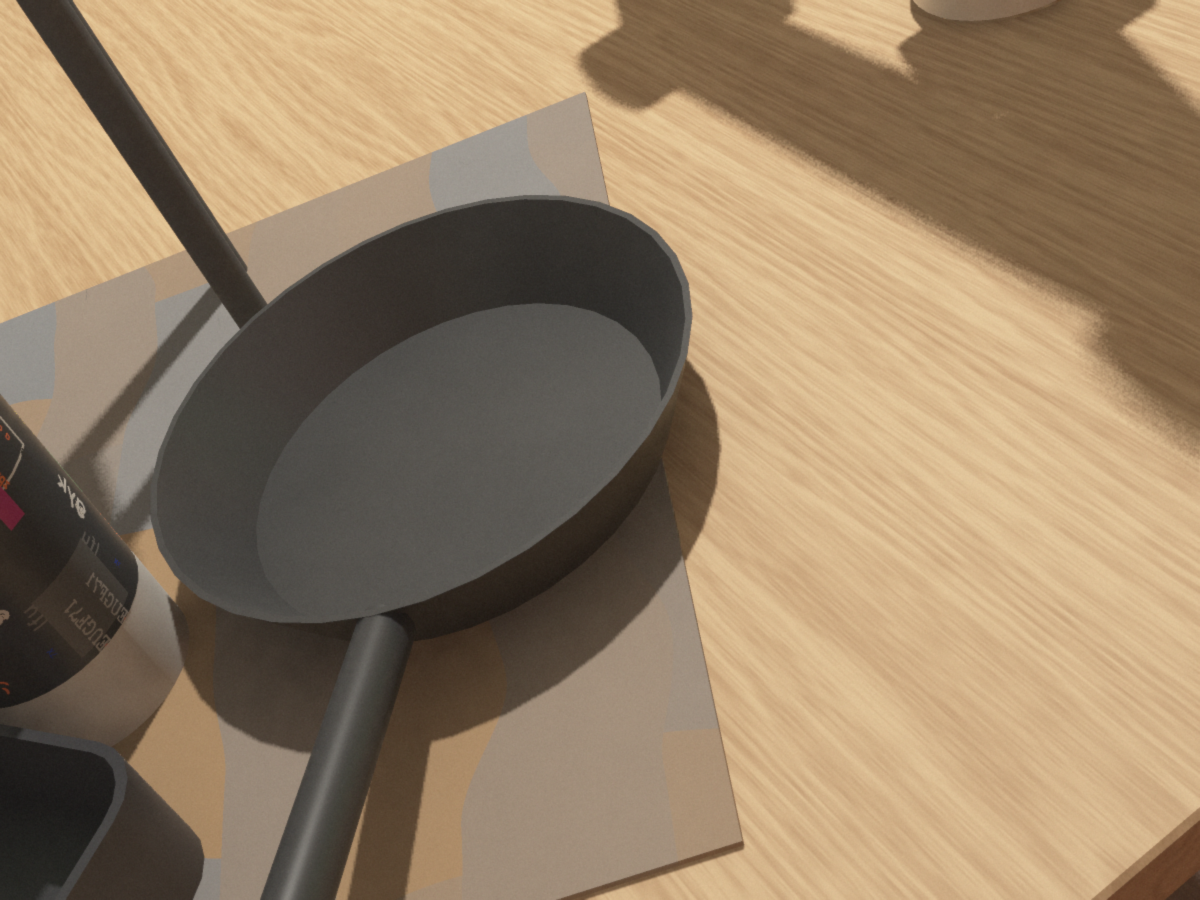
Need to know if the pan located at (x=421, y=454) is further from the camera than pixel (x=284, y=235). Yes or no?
no
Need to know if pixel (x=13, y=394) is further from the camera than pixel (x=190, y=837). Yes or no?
yes
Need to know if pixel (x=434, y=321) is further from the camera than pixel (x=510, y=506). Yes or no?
yes
